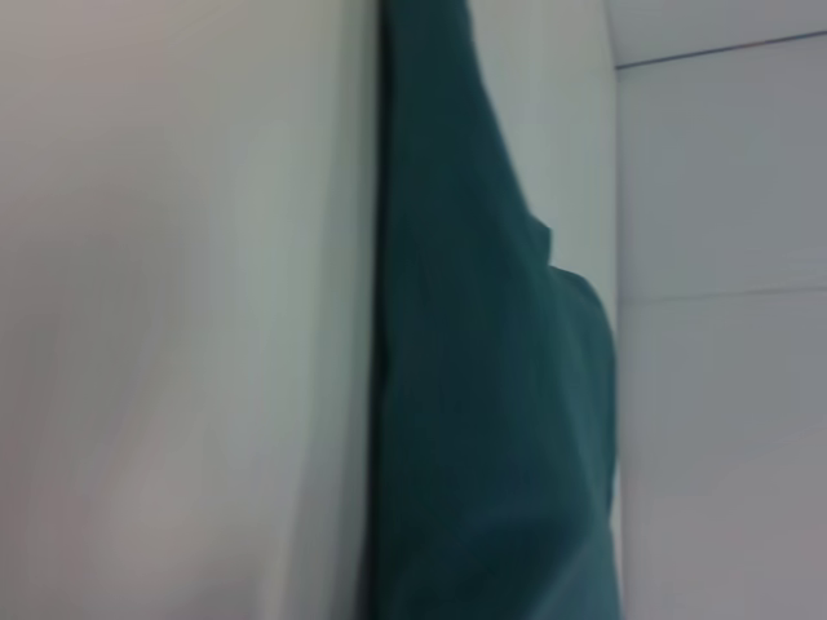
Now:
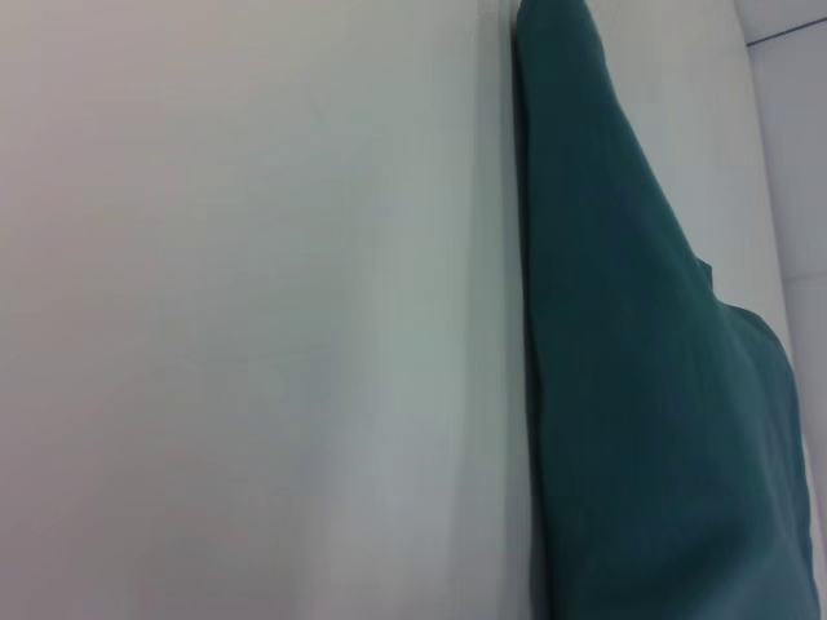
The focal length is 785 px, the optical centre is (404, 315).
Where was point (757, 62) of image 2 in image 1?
[624, 86]
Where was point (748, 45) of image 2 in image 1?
[617, 68]
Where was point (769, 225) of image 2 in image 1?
[613, 244]
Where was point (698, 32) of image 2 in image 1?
[568, 37]
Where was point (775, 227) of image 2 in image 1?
[618, 248]
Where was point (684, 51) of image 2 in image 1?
[550, 48]
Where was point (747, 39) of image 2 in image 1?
[616, 62]
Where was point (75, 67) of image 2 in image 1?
out of view
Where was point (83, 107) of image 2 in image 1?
out of view
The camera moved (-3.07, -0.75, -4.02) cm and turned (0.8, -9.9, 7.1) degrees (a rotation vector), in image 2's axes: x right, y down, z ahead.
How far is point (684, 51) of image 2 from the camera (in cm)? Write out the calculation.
In image 1: (550, 48)
Lens distortion: small
With the camera's turn undone = (550, 48) rotated by (-0.8, 9.9, -7.1) degrees = (659, 23)
Shift in y = 23 - 51 = -28 px
Pixels from centre = 23 - 315 = -292 px
Depth = (focal length * move down - pixels from centre * move ahead) / shift = (785 * (-0.75) - (-292) * (-4.02)) / (-28) = (-588.75 - 1173.84) / (-28) = -1762.59 / (-28) = 62.9 cm
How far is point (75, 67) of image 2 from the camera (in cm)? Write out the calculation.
In image 1: out of view, so can't triangulate
Depth by eye: about 11.8 cm
